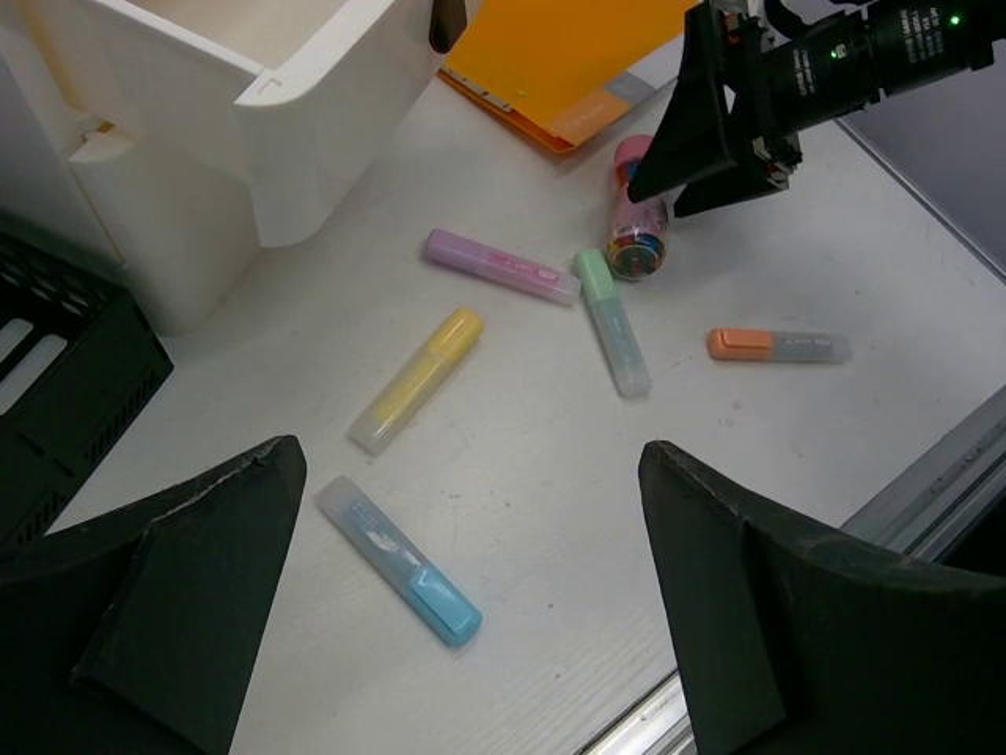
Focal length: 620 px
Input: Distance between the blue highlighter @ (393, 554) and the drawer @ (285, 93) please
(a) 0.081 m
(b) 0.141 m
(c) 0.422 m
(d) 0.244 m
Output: d
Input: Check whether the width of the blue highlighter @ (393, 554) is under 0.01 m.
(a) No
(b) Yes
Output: a
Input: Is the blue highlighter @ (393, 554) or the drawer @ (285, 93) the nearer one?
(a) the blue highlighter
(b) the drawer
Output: b
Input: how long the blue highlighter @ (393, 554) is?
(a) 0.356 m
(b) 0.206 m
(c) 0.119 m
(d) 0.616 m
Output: c
